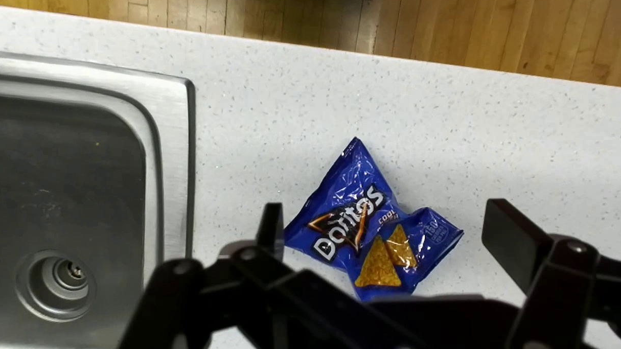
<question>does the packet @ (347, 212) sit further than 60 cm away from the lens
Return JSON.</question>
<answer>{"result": false}</answer>
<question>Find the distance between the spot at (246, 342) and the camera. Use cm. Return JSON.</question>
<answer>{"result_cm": 42.4}</answer>
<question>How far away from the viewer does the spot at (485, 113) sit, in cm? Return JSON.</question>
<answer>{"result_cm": 36.2}</answer>
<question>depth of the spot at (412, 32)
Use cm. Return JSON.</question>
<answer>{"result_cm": 115.8}</answer>
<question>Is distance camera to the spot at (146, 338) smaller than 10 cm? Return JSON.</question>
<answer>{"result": true}</answer>
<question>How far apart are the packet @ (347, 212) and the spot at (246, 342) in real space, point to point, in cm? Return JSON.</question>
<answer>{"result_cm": 20.6}</answer>
